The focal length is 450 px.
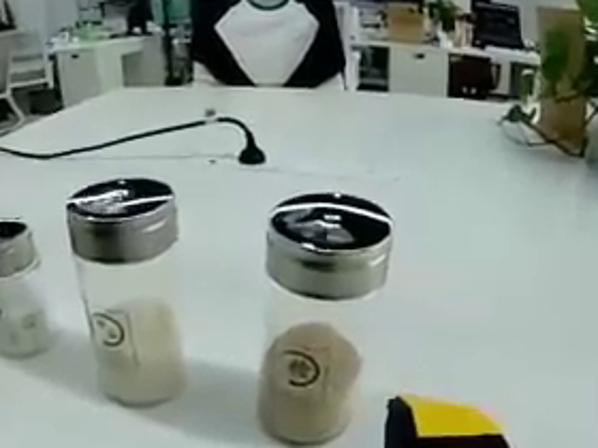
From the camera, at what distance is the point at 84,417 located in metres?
0.218

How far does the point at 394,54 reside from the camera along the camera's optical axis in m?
2.667

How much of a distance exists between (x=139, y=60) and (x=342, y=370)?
408.2cm

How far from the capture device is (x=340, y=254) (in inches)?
6.61

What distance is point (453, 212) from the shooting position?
0.488m

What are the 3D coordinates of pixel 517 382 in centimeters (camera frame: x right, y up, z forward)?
(15.4, -10.3, 26.4)

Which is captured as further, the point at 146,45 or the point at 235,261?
the point at 146,45

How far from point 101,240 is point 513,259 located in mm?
371

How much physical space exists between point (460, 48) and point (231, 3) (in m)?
1.924

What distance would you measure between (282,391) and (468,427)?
12.5cm

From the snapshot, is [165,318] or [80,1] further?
[80,1]

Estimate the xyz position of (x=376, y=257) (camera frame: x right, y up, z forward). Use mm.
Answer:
(31, -13, 175)

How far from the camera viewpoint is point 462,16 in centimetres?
273.7

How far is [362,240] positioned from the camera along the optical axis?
0.571ft

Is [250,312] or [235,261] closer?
[250,312]

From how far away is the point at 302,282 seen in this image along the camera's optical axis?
17.5cm

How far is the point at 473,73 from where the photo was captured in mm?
3272

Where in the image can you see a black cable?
(135, 135)
